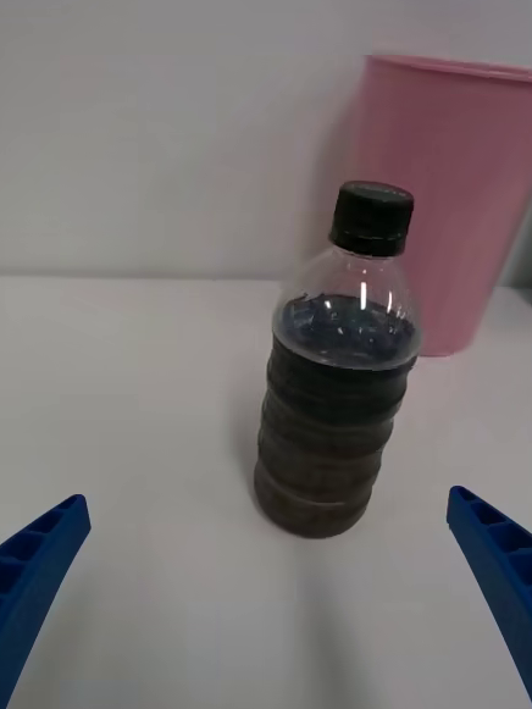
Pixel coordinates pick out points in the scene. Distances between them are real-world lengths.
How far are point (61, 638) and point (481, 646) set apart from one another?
0.192m

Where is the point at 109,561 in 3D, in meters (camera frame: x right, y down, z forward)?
(-0.080, 0.106, 0.242)

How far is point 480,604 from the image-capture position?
0.234 meters

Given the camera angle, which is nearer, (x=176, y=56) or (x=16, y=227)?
(x=176, y=56)

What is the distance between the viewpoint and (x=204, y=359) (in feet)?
1.337

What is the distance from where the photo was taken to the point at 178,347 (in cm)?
42.1

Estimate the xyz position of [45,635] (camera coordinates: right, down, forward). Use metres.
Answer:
(-0.098, 0.125, 0.209)

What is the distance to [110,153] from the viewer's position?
453mm

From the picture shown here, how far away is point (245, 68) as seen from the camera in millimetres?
427

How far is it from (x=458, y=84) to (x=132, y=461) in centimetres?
32.2

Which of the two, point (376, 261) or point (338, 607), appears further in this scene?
point (338, 607)

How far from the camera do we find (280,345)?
21.6 centimetres

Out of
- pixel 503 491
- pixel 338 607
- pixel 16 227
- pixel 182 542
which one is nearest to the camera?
pixel 338 607

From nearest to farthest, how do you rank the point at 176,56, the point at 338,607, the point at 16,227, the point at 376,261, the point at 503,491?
the point at 376,261 → the point at 338,607 → the point at 503,491 → the point at 176,56 → the point at 16,227

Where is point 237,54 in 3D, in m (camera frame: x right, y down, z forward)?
(-0.025, -0.259, 0.420)

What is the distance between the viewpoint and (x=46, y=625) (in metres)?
0.213

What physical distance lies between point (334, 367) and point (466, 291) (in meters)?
0.254

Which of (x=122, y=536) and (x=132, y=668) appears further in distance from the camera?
(x=122, y=536)

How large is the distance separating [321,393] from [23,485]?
0.629 feet

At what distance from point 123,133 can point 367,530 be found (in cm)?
39.7

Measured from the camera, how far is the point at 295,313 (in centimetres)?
20.8

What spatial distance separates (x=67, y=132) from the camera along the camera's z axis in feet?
1.443

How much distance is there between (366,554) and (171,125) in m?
0.397
